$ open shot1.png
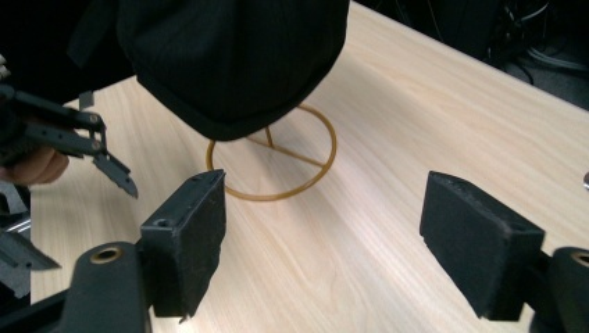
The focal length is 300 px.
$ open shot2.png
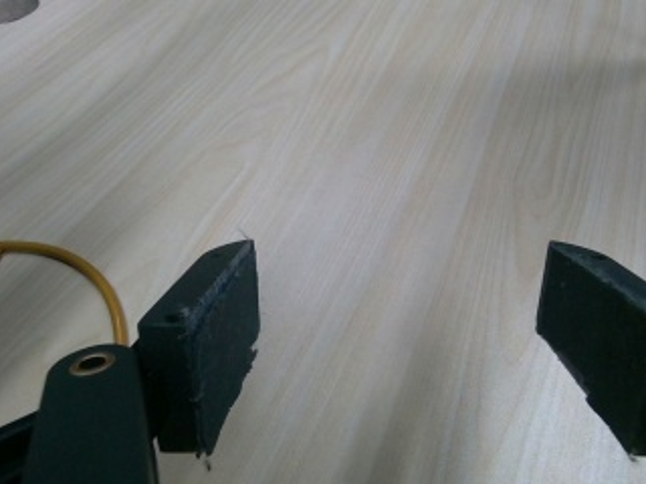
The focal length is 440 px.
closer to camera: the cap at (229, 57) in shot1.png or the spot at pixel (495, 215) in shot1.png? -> The spot at pixel (495, 215) in shot1.png is nearer the lens.
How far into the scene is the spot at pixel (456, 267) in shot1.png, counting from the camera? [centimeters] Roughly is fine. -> 8 cm from the camera.
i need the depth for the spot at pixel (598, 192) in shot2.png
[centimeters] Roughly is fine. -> It's roughly 22 cm from the lens.
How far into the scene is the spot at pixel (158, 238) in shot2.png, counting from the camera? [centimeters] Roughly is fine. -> The depth is 23 cm.
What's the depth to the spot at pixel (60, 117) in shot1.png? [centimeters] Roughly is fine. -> Estimated at 23 cm.
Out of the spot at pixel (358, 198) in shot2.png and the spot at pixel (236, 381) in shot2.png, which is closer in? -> The spot at pixel (236, 381) in shot2.png is the nearer one.
